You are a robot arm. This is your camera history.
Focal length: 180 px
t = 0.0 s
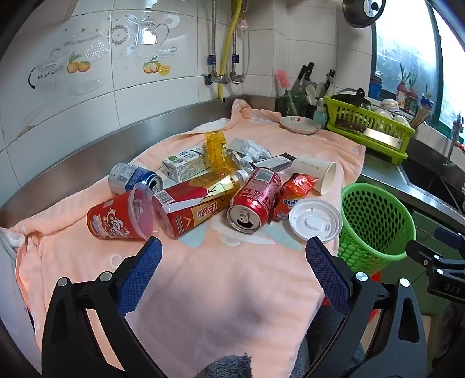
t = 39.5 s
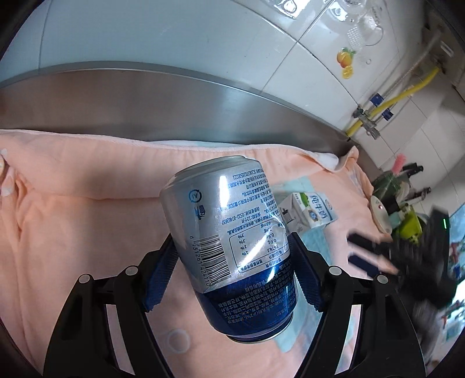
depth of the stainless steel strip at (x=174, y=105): 195 mm
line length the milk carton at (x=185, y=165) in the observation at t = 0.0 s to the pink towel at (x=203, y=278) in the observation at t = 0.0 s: 246 mm
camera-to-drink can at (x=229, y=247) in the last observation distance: 85 mm
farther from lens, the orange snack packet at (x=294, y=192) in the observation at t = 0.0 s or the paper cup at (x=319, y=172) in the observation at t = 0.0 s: the paper cup
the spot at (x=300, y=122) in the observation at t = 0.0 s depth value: 756 mm
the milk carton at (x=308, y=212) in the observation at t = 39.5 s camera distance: 253 mm
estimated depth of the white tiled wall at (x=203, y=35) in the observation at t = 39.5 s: 147 mm
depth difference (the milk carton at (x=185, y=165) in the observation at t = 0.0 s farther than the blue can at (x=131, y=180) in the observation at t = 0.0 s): 82 mm
